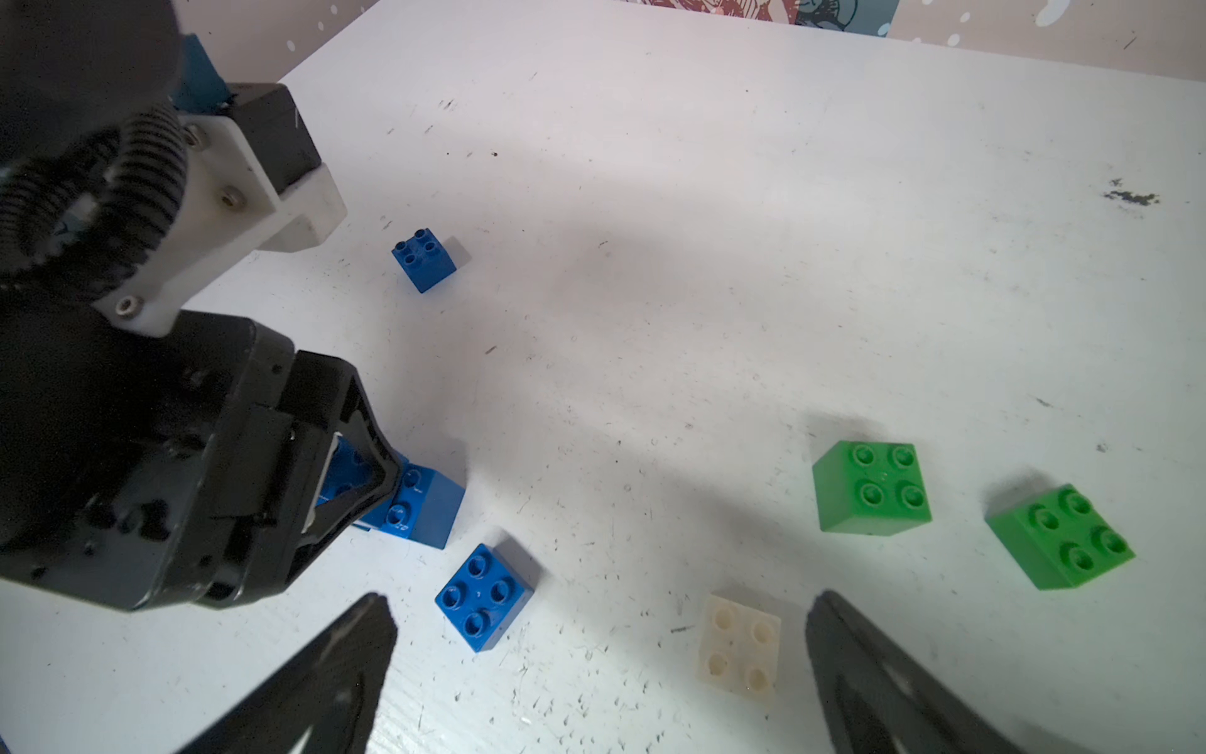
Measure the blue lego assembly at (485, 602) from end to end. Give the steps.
True span: about 3.4 cm
Edges: (453, 577), (510, 623)
Span in pixels = sqrt((510 - 453)^2 + (623 - 577)^2) = 73 px
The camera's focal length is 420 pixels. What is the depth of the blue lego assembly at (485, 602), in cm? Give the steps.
Depth = focal length * true span / span in pixels = 420 * 3.4 / 73 = 19.6 cm
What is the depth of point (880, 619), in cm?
19.4
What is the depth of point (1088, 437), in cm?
21.8
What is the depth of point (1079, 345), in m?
0.241
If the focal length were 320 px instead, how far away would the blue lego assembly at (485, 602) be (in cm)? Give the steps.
Depth = focal length * true span / span in pixels = 320 * 3.4 / 73 = 14.9 cm
